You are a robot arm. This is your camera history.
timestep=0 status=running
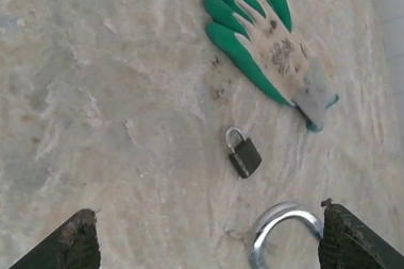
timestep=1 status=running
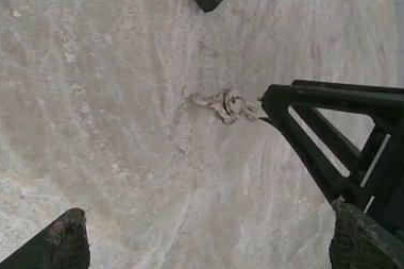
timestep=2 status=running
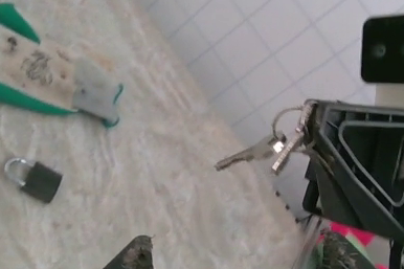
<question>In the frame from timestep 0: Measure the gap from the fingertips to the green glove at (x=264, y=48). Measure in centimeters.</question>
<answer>approx 37.7 centimeters</answer>
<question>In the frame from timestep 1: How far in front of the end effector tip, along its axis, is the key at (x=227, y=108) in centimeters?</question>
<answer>About 16.5 centimeters.</answer>
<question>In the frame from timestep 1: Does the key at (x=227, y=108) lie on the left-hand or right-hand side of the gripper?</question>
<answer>Should be right.</answer>
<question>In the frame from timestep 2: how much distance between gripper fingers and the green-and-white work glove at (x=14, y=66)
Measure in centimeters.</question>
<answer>That's about 39.4 centimeters.</answer>
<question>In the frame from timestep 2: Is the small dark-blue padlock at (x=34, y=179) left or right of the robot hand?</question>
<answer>left</answer>
